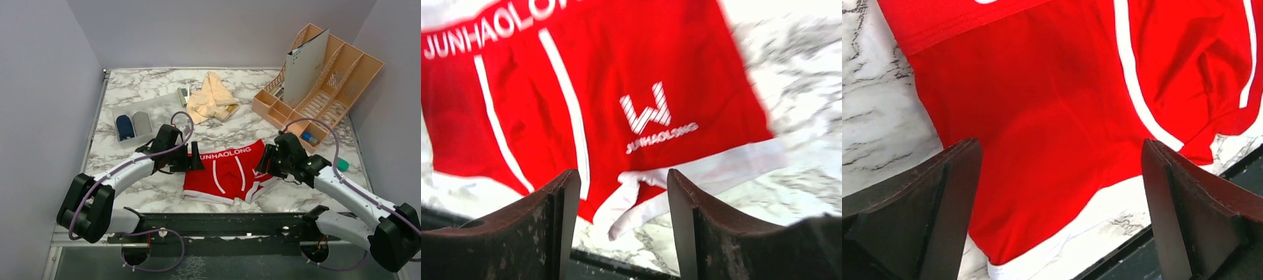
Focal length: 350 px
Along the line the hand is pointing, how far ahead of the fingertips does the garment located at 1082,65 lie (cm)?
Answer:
roughly 5.5cm
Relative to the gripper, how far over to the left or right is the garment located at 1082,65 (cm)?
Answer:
right by 1.0cm
